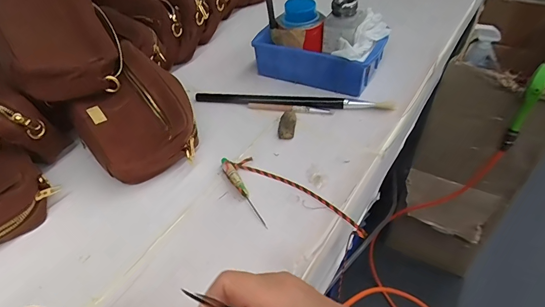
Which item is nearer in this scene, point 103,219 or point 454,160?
point 103,219

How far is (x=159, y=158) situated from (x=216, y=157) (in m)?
0.07

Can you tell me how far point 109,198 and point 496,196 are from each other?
874mm

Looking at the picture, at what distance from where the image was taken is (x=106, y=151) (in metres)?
0.45

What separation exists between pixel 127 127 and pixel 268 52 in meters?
0.26

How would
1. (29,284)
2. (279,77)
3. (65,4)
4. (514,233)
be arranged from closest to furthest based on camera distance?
(29,284) → (65,4) → (279,77) → (514,233)

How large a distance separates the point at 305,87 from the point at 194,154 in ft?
0.78

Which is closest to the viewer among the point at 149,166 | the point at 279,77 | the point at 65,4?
the point at 149,166

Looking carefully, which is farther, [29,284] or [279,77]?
[279,77]

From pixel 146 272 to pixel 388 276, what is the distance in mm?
1007

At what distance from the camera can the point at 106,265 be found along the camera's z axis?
39.4cm

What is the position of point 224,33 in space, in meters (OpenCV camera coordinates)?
(-0.093, -0.233, 0.719)

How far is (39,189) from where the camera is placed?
1.409ft

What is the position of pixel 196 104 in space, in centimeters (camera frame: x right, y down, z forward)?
(-11.8, -7.5, 57.4)

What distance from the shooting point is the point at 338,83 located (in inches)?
22.53

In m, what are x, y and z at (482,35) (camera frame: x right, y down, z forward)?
(0.532, -0.300, 0.942)

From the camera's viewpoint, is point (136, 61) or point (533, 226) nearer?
point (136, 61)

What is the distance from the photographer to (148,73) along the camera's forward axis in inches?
19.68

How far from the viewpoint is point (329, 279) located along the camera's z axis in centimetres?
44.5

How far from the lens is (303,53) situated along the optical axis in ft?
1.83

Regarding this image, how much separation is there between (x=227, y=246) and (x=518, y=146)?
2.258 ft

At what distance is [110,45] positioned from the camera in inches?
19.68

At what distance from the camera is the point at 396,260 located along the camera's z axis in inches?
45.70
